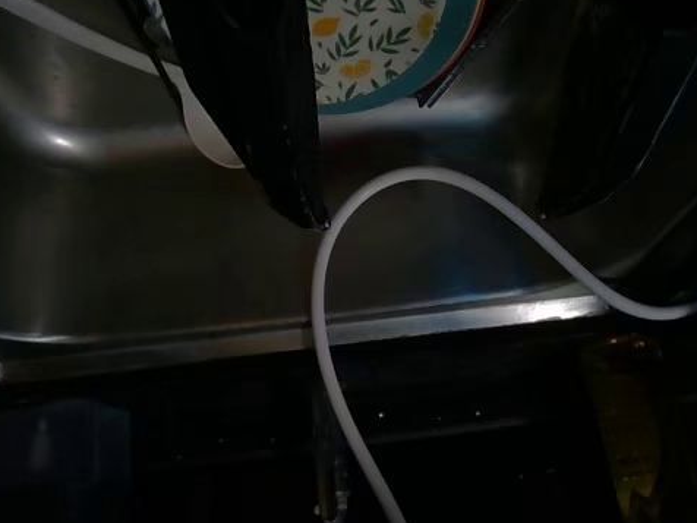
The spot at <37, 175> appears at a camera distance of 48 cm.
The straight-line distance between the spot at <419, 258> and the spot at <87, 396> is 30 cm.
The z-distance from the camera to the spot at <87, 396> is 49 cm.
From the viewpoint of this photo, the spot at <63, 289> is 46 cm away.
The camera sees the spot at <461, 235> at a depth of 49 cm.
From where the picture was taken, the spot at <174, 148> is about 51 cm away.
